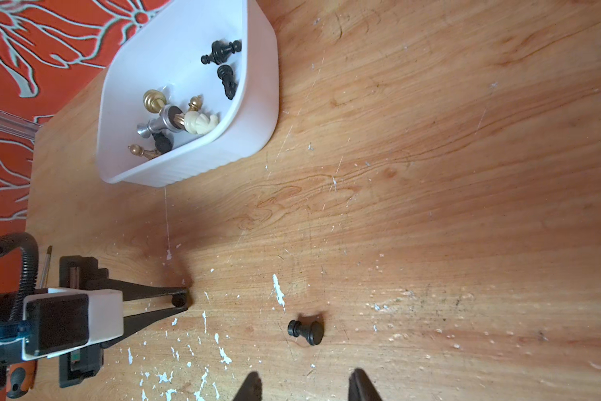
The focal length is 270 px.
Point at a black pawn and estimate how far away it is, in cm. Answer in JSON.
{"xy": [311, 330], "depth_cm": 20.9}
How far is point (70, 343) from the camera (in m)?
0.174
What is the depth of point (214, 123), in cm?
30.5
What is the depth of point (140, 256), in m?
0.372
